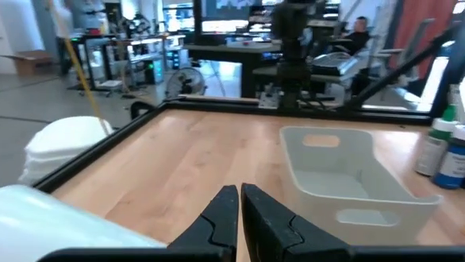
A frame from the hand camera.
<question>Check the distance from my fingertips to the tray @ (351, 186). Report lengths in centimeters. Return JSON.</question>
<answer>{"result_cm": 37.4}</answer>
<question>What is the distance that the fingertips are from the cup @ (28, 222) in centimeters? Return JSON.</question>
<answer>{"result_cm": 10.8}</answer>
